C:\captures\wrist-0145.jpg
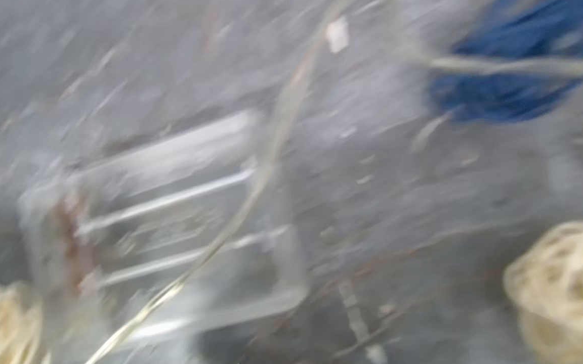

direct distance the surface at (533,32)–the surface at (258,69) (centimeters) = 8
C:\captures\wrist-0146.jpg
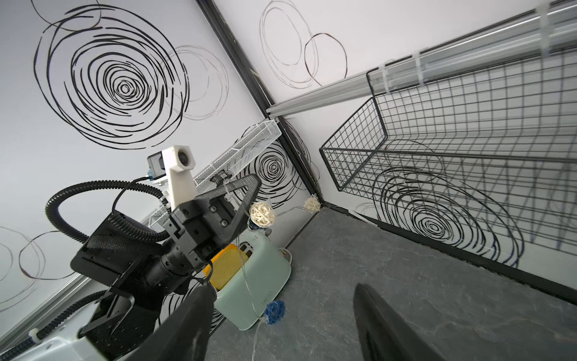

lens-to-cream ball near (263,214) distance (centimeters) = 24
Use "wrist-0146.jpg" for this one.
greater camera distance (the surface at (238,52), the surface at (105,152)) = surface at (238,52)
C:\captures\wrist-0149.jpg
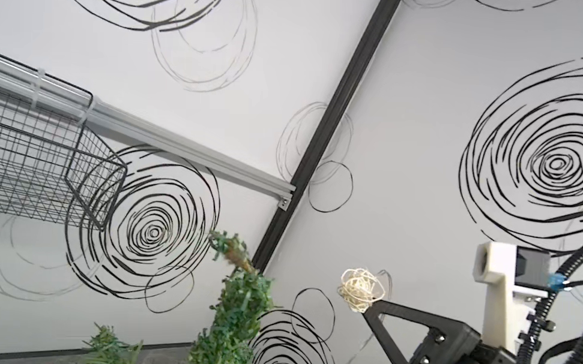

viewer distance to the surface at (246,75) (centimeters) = 79
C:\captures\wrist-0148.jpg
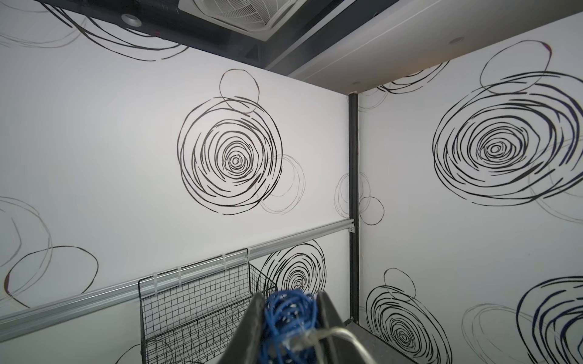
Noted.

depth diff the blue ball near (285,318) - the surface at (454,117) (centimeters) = -54
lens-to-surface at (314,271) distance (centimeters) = 82
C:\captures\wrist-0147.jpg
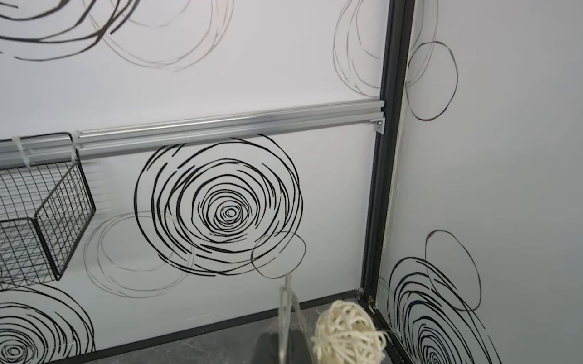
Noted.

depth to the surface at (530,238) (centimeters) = 36
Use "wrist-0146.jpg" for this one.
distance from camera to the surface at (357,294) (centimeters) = 10
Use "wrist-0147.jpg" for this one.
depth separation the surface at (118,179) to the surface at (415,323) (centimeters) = 10
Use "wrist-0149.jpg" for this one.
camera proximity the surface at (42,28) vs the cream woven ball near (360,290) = cream woven ball near (360,290)
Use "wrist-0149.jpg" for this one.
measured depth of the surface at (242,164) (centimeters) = 86
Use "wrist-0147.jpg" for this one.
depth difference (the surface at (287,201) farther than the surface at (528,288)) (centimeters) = 25
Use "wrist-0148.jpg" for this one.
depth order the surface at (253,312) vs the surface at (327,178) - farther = surface at (327,178)
